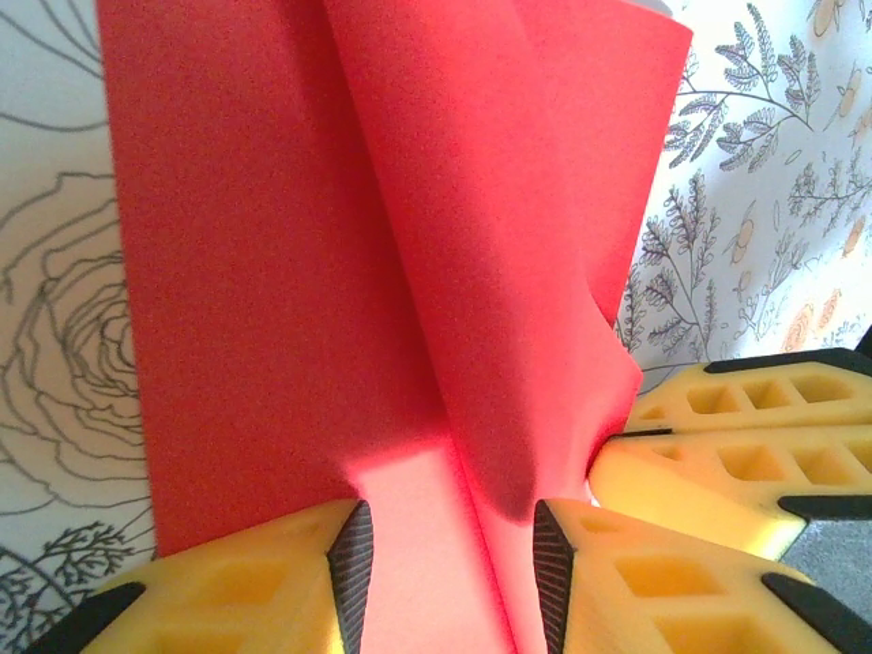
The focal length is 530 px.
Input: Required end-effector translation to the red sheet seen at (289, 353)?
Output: 2.2 cm left, 3.7 cm up, 0.6 cm back
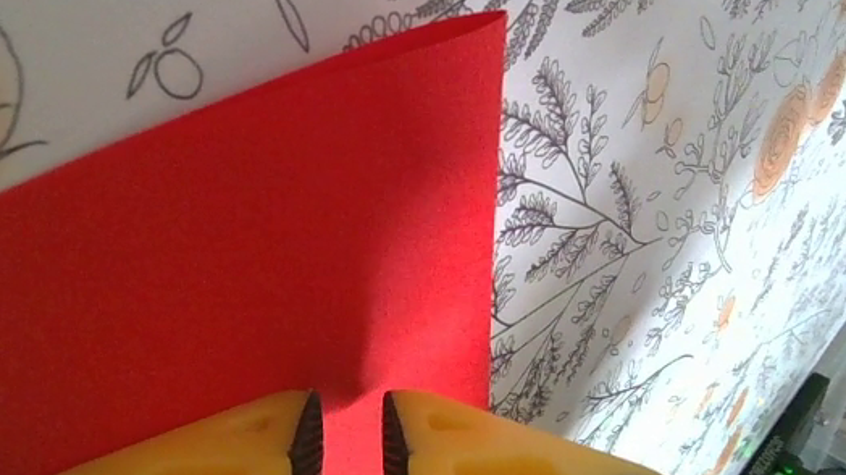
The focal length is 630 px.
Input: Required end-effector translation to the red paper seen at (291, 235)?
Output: 0.7 cm left, 3.4 cm up, 0.4 cm back
